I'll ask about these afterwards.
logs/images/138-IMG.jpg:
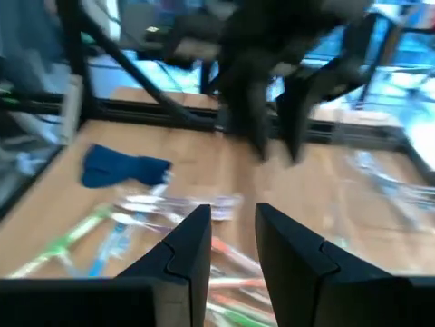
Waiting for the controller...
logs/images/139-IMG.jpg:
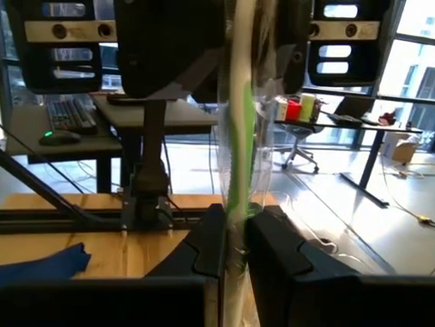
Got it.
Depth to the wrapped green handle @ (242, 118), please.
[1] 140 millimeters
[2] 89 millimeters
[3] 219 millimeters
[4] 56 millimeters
[2]
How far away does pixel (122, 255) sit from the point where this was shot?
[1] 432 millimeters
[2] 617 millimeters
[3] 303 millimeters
[2]
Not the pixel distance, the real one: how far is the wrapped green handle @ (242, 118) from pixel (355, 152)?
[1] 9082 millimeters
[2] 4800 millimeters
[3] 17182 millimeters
[2]
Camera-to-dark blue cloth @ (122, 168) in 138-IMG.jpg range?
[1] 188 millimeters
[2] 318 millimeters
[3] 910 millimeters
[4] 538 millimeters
[4]
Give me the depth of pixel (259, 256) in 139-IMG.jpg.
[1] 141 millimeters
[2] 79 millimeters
[2]
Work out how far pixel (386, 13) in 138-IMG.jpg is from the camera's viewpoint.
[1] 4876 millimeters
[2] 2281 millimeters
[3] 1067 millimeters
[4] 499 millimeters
[2]
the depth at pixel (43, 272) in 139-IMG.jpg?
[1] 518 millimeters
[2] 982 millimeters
[1]
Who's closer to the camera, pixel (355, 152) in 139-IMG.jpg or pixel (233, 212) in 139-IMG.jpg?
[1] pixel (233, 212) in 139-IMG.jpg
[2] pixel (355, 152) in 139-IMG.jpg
[1]
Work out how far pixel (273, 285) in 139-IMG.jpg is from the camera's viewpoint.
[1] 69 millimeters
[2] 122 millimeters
[1]
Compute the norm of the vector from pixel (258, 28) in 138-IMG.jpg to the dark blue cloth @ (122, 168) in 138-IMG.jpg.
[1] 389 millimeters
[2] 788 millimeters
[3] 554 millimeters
[1]
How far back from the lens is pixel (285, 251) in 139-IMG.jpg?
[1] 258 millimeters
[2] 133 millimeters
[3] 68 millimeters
[3]
